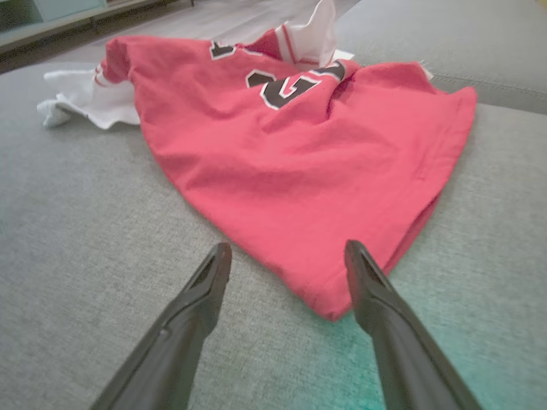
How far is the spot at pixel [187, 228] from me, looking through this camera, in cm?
15.3
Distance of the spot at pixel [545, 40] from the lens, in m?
0.526
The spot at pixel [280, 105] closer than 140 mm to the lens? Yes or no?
no
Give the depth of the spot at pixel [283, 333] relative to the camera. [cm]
11.2
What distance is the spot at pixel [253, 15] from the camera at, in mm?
2267
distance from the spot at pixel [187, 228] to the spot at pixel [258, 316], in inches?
2.5
